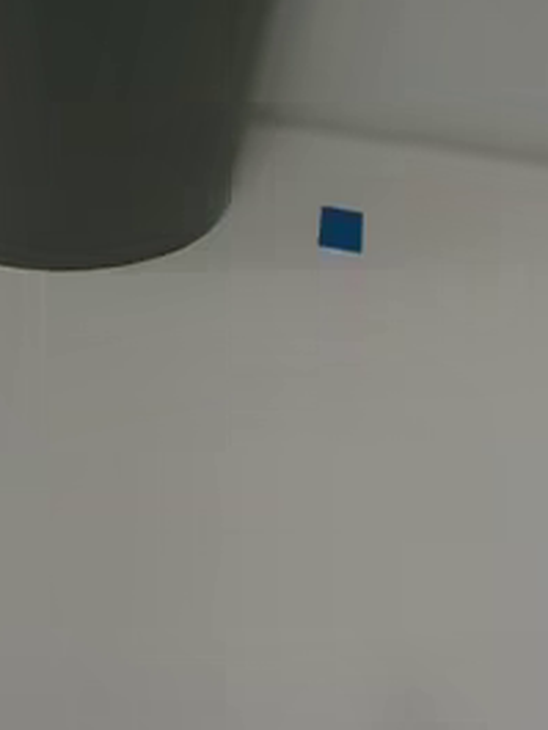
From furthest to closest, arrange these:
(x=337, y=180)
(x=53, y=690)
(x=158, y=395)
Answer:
(x=337, y=180)
(x=158, y=395)
(x=53, y=690)

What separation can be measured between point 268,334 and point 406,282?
77 millimetres

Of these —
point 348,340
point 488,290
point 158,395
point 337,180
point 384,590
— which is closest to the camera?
point 384,590

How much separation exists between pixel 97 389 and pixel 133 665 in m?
0.112

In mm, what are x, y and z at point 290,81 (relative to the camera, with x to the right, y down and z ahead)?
(8, -149, 559)

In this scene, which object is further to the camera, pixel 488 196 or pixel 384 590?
pixel 488 196

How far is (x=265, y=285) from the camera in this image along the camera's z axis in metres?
0.434

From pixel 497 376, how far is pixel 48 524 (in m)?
0.181

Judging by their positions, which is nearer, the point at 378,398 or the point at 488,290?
the point at 378,398

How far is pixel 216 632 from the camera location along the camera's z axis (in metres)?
0.290

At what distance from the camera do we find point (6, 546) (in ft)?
0.988

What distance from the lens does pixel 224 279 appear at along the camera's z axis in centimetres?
43.4

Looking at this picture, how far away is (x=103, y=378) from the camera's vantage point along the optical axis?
36.9cm

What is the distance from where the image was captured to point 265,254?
1.493 feet

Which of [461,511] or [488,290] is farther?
[488,290]

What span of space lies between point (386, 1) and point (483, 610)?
1.092ft

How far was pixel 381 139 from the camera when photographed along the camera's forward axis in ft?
1.877

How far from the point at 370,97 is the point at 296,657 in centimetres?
35.4

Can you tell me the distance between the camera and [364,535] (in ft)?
1.076

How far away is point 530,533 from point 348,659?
82mm

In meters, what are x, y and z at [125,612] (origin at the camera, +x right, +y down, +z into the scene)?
(-0.040, 0.065, 0.290)

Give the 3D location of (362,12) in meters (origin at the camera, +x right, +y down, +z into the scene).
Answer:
(0.044, -0.177, 0.536)

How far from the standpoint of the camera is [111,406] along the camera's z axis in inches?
14.07
